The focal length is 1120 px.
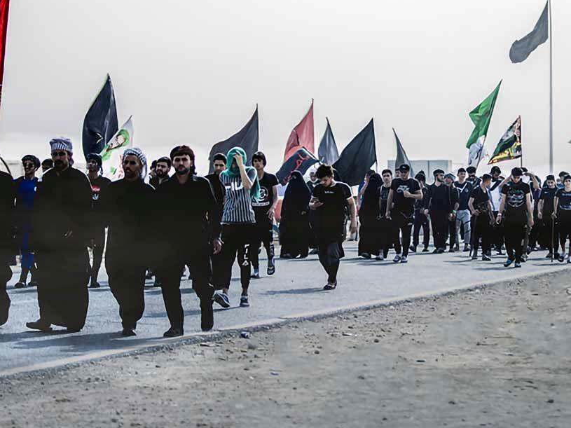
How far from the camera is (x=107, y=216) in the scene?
9973 mm

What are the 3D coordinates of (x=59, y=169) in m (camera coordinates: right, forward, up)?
(-2.04, 10.13, 0.40)

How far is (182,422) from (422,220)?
19.4m

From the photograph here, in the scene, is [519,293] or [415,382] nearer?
[415,382]

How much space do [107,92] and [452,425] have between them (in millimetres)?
20000

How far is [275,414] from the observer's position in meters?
6.69

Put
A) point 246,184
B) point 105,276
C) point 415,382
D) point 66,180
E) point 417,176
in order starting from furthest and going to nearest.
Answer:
1. point 417,176
2. point 105,276
3. point 246,184
4. point 66,180
5. point 415,382

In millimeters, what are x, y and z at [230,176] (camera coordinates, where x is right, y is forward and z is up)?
(-639, 13144, 434)

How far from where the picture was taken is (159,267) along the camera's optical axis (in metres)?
9.76

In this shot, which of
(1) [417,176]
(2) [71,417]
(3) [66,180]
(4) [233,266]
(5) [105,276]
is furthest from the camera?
(1) [417,176]

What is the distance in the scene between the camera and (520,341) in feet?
32.9

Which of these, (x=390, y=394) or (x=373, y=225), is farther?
(x=373, y=225)

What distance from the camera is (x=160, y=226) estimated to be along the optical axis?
32.3 feet

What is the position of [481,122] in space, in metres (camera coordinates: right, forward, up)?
(6.07, 34.79, 2.82)

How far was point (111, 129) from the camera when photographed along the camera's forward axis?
25.7 m

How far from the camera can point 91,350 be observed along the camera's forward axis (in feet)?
29.6

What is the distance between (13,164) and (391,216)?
1411cm

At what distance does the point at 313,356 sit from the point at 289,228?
13.0 m

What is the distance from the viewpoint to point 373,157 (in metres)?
30.1

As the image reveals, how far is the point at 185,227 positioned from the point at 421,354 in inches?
93.3

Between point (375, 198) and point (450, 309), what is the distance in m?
9.82

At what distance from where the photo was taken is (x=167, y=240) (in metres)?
9.84

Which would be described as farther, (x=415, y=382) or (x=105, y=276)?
(x=105, y=276)
